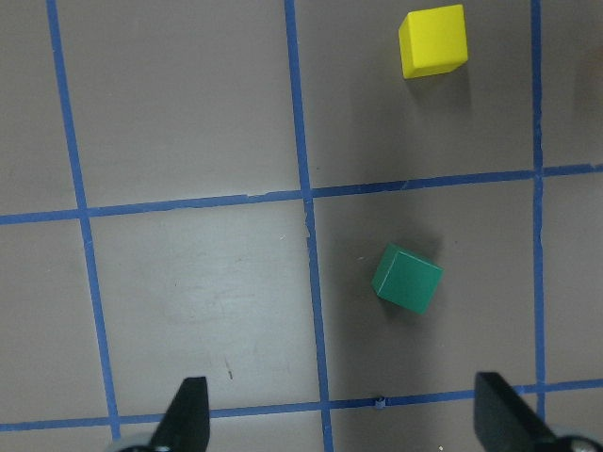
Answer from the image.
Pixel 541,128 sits forty-four centimetres from the camera.
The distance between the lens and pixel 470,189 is forty-six centimetres.
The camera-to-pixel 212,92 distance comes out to forty-four centimetres.
